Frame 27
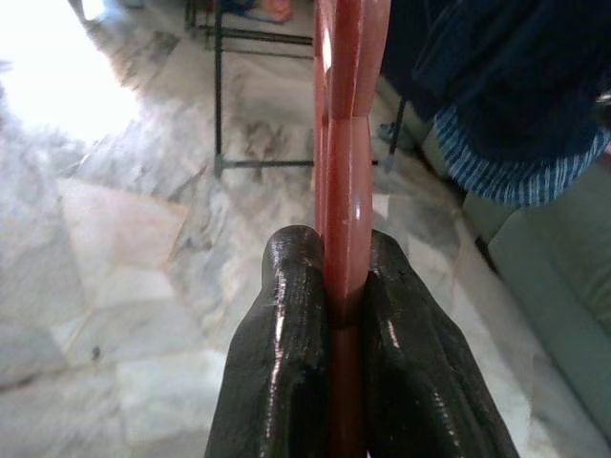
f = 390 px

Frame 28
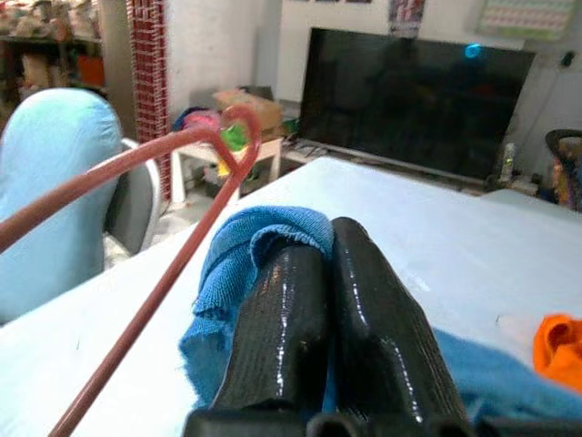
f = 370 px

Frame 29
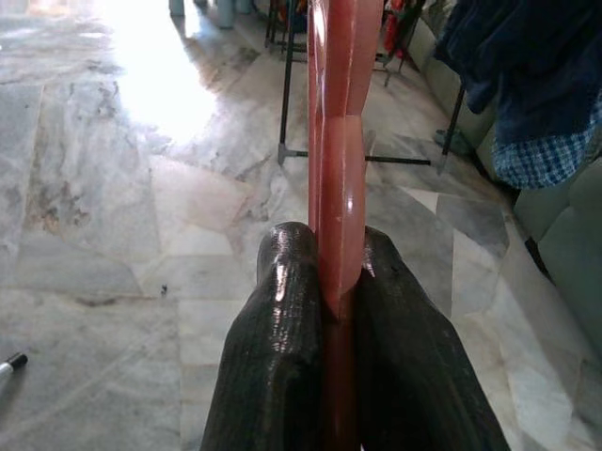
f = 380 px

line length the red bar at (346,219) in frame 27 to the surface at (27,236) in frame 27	992 millimetres
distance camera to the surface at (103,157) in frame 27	1021 millimetres
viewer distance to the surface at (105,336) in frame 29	769 millimetres
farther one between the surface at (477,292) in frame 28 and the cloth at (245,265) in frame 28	the surface at (477,292) in frame 28
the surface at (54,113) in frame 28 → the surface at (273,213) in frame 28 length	735 millimetres
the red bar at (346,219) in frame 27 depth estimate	66 millimetres
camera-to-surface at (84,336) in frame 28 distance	294 millimetres
